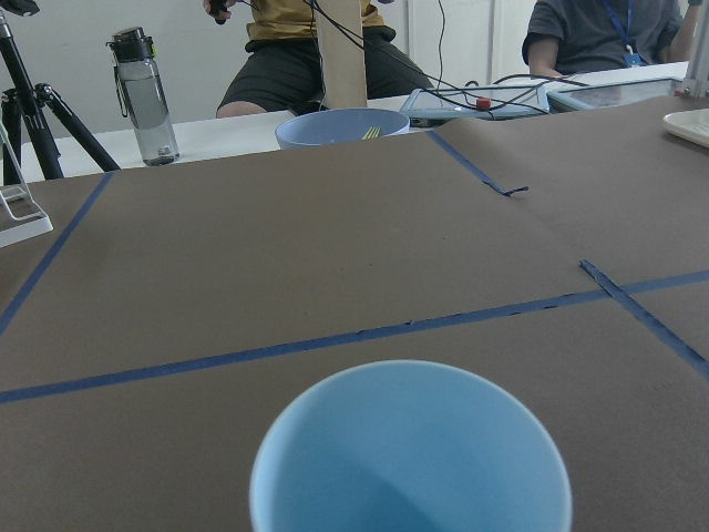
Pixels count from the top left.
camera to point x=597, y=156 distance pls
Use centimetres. about 54.1 centimetres
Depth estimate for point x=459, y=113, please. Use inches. about 40.2 inches
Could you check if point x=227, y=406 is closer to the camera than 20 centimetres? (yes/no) no
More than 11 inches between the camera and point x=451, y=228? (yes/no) yes
